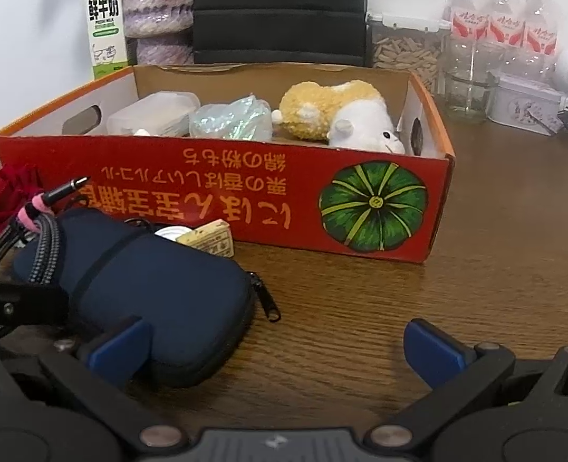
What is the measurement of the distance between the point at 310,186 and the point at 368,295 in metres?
0.07

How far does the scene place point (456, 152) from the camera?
0.38 meters

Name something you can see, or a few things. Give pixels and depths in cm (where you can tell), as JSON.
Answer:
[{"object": "plush toy", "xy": [329, 111]}, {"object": "box", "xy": [223, 185], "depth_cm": 22.5}, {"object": "pouch", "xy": [155, 285], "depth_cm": 17.5}]

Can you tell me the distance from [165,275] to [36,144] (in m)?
0.16

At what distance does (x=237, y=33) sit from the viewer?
1.723 feet

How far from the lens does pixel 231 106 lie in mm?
296

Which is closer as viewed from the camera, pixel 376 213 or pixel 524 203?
pixel 376 213

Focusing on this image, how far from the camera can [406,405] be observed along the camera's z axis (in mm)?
154

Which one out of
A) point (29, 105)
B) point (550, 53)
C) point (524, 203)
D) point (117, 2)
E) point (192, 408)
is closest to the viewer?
point (192, 408)

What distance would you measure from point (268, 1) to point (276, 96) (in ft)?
0.63

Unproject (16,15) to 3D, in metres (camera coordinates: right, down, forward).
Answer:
(-0.662, -0.533, 0.693)

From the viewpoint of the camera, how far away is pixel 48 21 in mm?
689

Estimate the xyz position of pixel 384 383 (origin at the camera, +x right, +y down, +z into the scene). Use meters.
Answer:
(0.046, 0.069, 0.165)

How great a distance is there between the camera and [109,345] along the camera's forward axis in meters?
0.10

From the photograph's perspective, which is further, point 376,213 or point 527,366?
point 376,213

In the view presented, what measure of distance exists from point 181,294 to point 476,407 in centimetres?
13.6

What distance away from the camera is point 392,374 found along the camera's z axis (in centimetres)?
16.9

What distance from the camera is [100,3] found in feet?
1.80
